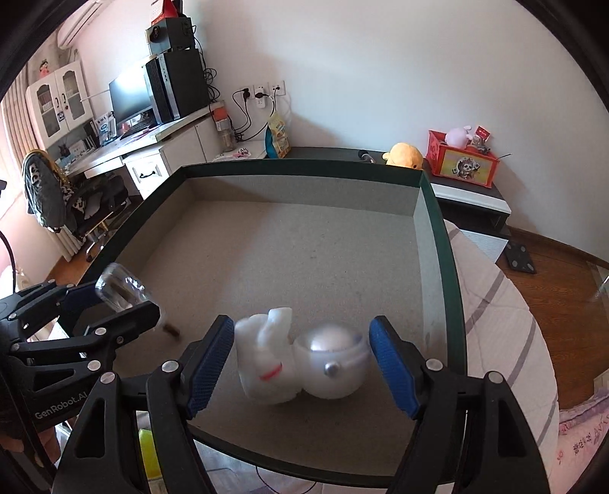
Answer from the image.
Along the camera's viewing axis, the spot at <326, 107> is 98.7cm out.
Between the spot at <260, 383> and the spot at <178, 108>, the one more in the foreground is the spot at <260, 383>.
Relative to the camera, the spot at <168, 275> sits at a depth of 20.3cm.
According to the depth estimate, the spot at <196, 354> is 7.8cm from the camera.
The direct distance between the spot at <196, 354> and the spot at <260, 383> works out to 3.2cm.
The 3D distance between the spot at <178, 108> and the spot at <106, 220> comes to 120.3cm.
